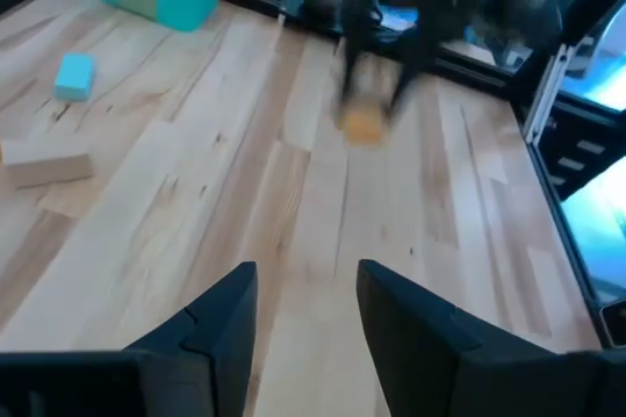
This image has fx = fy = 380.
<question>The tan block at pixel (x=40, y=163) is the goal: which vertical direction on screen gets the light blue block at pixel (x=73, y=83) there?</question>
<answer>down</answer>
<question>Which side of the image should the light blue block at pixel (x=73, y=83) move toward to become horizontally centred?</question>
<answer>right</answer>
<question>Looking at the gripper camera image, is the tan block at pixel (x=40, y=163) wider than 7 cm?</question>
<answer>Nope.</answer>
